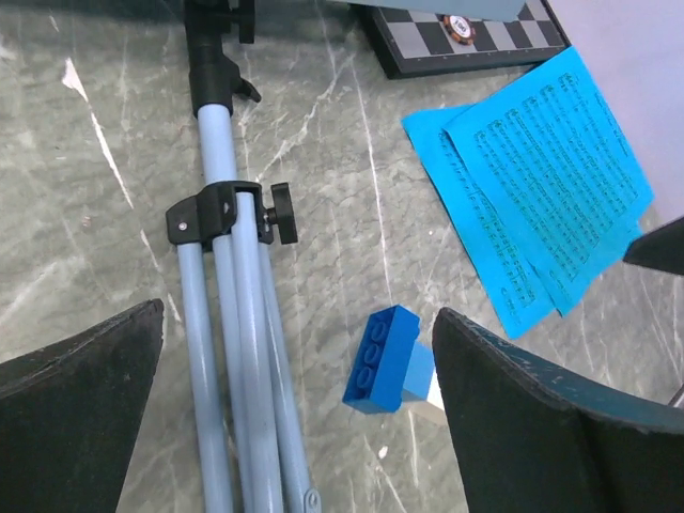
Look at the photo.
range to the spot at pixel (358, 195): 350 mm
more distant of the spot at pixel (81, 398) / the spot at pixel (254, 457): the spot at pixel (254, 457)
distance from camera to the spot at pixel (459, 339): 124 mm
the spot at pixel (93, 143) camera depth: 258 mm
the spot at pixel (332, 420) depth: 282 mm
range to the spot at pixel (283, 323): 285 mm
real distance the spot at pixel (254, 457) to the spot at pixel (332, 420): 74 mm
